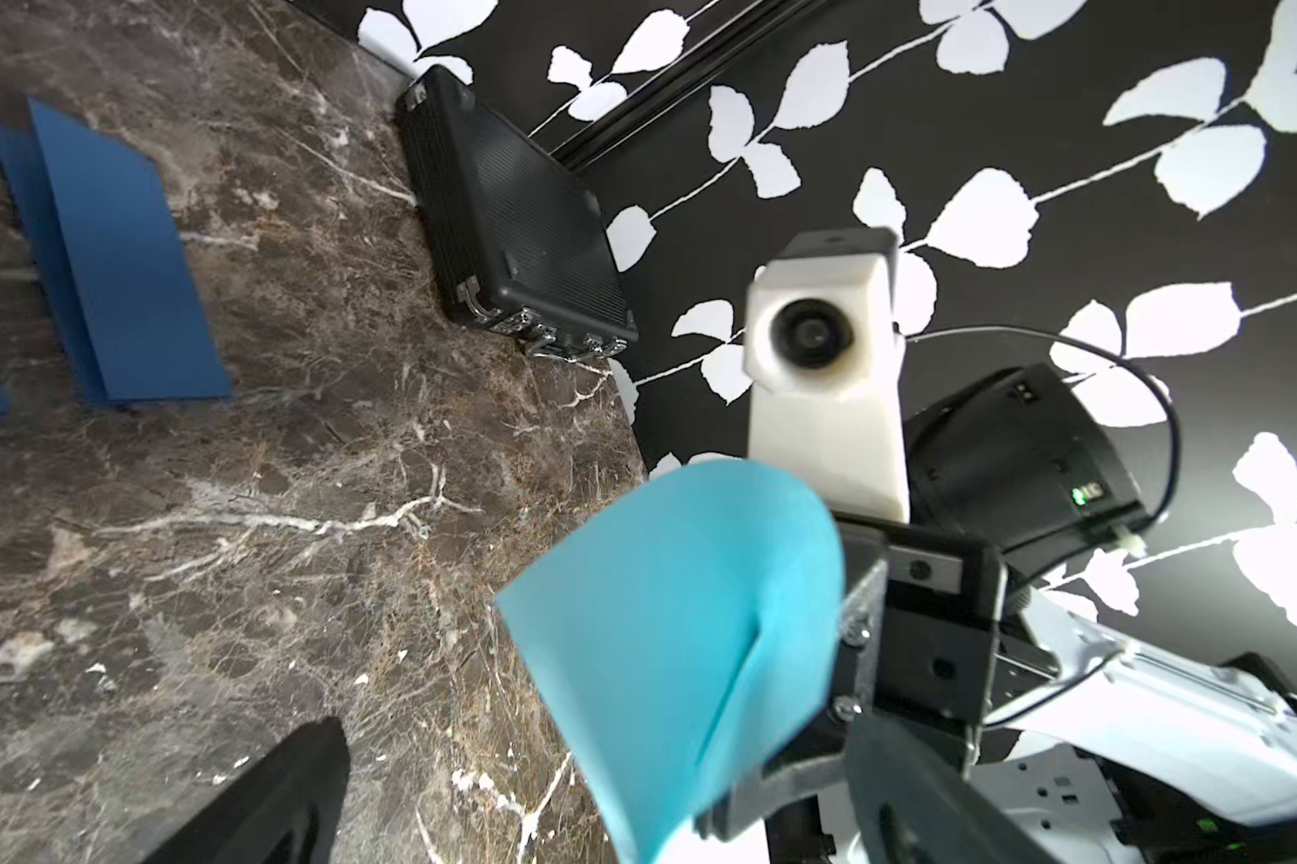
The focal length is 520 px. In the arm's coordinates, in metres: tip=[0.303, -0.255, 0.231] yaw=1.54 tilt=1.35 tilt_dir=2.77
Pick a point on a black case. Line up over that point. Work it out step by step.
Black case: at (517, 239)
Spot straight below the gripper: (110, 826)
Error right in the picture ≈ 0.071 m
Error up in the picture ≈ 0.406 m
Picture right, in the arm's axes = (cos(yaw), sin(yaw)) = (cos(1.54), sin(1.54)) = (0.031, 1.000)
Picture up, in the arm's axes = (-sin(yaw), cos(yaw)) = (-1.000, 0.031)
Move = error right * picture right + error up * picture up = 0.071 * (0.031, 1.000) + 0.406 * (-1.000, 0.031) = (-0.404, 0.084) m
Target = tip + move = (0.303, -0.255) + (-0.404, 0.084) = (-0.101, -0.171) m
Distance to move = sqrt((-0.404)^2 + 0.084^2) = 0.413 m
Lined up to begin with (within 0.02 m)? 0.413 >= 0.02, so no
